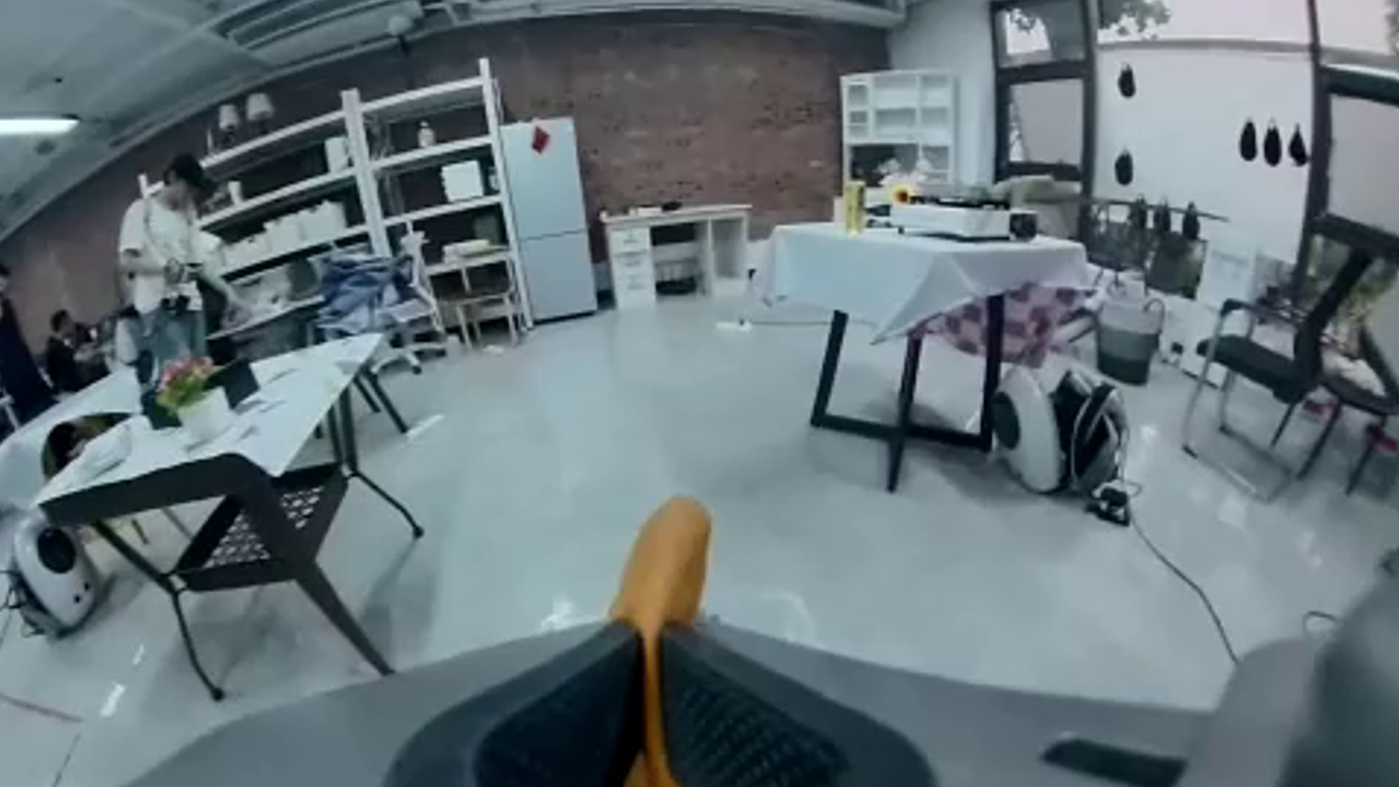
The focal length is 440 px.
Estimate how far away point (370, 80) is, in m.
2.822
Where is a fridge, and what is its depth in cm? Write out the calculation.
Location: (548, 226)
Edge pixels: (513, 224), (586, 214)
Size in pixels = sqrt((586 - 513)^2 + (224 - 214)^2) = 74 px
Actual size: about 55.9 cm
Depth = focal length * actual size / size in pixels = 440 * 55.9 / 74 = 332.4 cm
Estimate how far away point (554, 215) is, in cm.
318.8
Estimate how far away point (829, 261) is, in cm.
118.1
